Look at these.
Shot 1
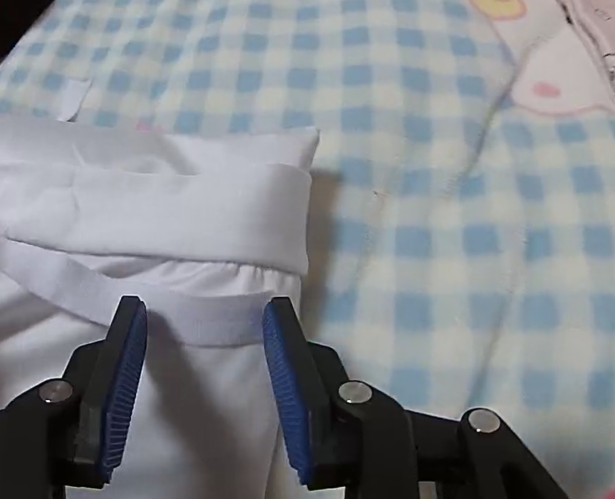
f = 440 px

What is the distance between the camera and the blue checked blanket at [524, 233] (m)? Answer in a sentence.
Measured from the camera, the blue checked blanket at [524, 233] is 0.162 metres away.
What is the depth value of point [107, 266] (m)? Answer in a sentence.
From the viewpoint of this photo, point [107, 266] is 0.128 metres away.
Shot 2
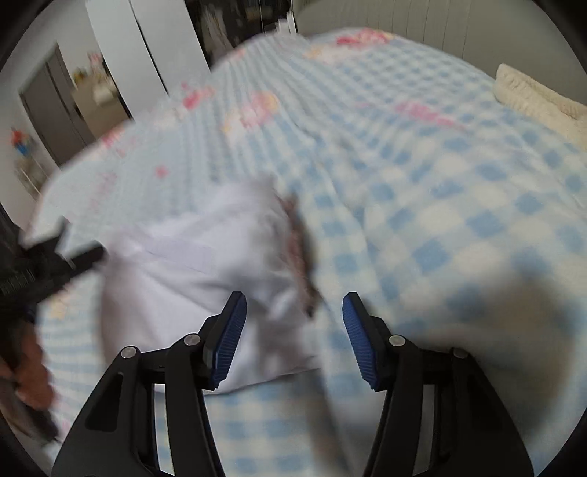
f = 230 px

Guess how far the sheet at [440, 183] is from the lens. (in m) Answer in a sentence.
The camera is separated from the sheet at [440, 183] by 0.096 metres.
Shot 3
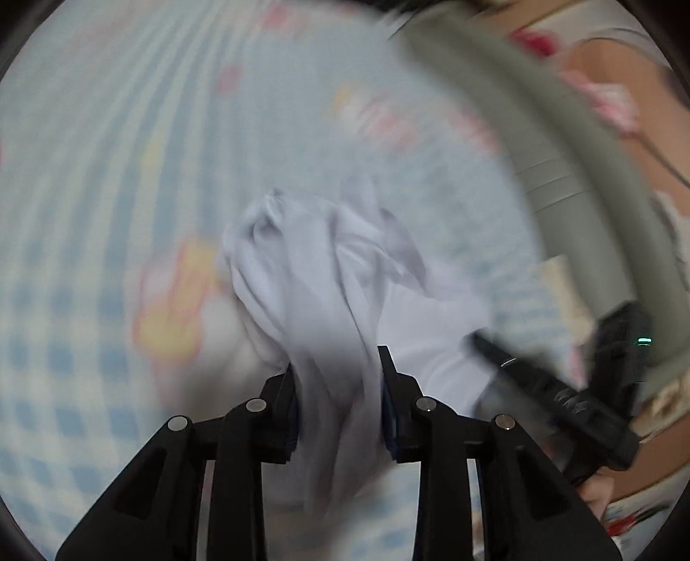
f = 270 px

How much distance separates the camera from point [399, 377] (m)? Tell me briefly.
Looking through the camera, point [399, 377] is about 0.095 metres away.
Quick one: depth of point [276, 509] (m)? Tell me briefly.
The distance from the camera to point [276, 509] is 0.098 metres.
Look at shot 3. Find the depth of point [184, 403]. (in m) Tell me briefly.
In camera coordinates, point [184, 403] has a depth of 0.102 metres.
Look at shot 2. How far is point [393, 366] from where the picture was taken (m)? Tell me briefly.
Along the camera's viewing axis, point [393, 366] is 0.061 metres out.
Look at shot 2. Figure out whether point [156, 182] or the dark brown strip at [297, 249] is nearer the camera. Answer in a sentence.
Looking at the dark brown strip at [297, 249] and point [156, 182], the camera sits closer to the dark brown strip at [297, 249].
